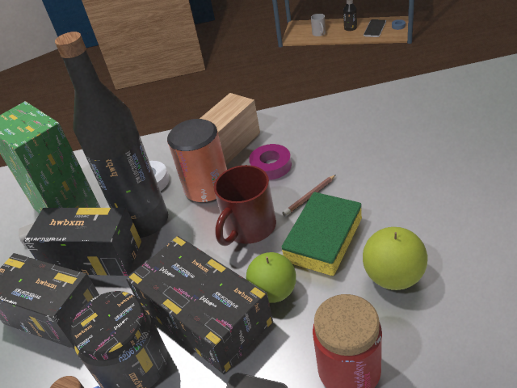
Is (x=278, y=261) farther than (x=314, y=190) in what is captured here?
No

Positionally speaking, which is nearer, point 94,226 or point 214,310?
point 214,310

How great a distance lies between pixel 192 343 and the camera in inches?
24.64

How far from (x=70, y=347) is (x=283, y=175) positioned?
1.285 ft

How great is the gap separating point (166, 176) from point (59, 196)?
0.552ft

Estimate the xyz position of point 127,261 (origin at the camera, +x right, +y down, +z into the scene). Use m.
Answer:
(-0.180, 0.093, 0.739)

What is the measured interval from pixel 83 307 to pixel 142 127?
1.73m

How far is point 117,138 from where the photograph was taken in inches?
26.66

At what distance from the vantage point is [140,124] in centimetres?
227.2

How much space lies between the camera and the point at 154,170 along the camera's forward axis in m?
0.88

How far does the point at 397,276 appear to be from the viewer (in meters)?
0.62

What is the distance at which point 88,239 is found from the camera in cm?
70.2

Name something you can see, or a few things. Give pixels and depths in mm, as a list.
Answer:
- box (43, 297): 643 mm
- bottle (111, 141): 675 mm

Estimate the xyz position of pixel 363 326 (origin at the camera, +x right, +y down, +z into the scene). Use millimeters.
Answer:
(101, 128, 519)

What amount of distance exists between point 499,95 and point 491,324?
46.0cm

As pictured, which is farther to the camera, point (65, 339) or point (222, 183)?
point (222, 183)

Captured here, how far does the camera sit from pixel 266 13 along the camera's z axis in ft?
9.39

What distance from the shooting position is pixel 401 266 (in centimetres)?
61.6
